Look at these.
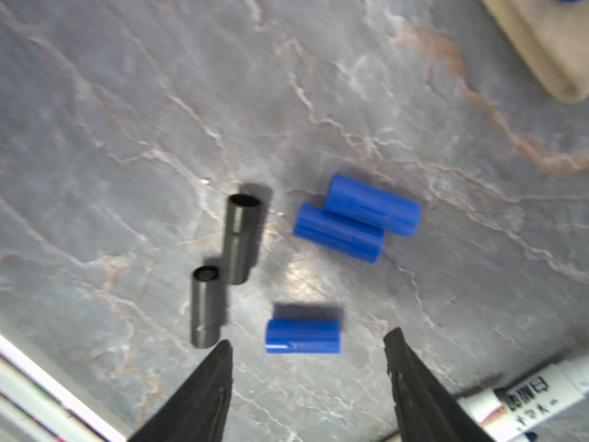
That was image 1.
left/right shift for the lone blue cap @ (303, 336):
0.3cm left
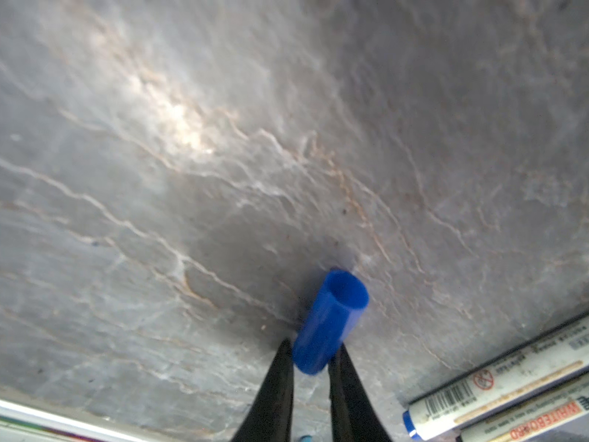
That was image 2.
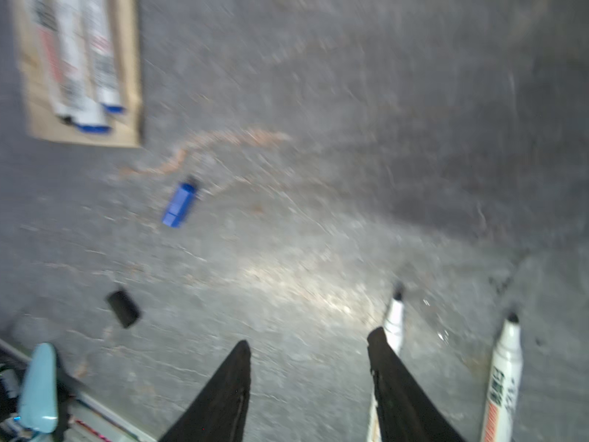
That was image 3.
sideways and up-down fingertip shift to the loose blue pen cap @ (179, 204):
10.3cm left and 0.4cm up
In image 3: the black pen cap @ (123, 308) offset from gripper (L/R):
17.8cm left
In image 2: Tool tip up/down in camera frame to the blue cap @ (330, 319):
Up
